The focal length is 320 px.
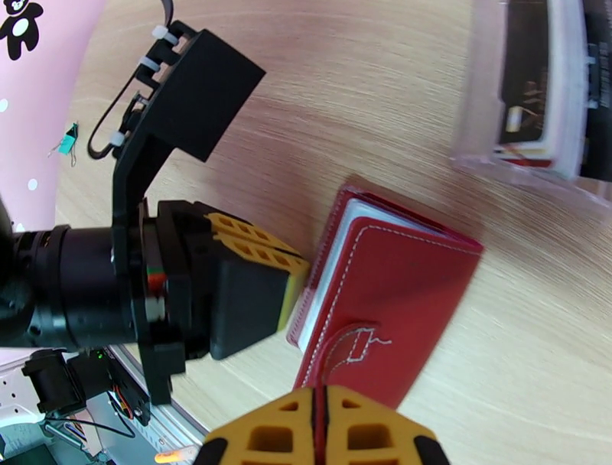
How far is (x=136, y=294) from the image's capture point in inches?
3.77

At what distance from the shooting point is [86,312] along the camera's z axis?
0.331 ft

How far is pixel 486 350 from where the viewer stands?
0.148 meters

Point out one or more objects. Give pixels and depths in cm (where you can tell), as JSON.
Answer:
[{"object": "wallet", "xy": [390, 298]}, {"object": "stand", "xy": [474, 115], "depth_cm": 13.7}]

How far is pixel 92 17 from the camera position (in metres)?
0.327

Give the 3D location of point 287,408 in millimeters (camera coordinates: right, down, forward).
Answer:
(-8, 44, 76)

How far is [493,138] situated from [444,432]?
0.172 metres

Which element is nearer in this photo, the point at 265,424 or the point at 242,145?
the point at 265,424

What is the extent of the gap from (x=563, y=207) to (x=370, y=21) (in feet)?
0.481

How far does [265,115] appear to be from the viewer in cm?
19.1

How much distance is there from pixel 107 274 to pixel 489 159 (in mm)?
175

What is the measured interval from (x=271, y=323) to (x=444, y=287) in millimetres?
85

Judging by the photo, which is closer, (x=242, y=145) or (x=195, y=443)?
(x=242, y=145)

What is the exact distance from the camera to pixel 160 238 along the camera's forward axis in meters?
0.118

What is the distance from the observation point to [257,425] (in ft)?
0.220

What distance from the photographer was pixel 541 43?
78mm

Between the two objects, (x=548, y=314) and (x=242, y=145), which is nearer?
(x=548, y=314)

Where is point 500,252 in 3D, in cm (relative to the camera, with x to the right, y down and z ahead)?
(9.2, 0.6, 14.1)
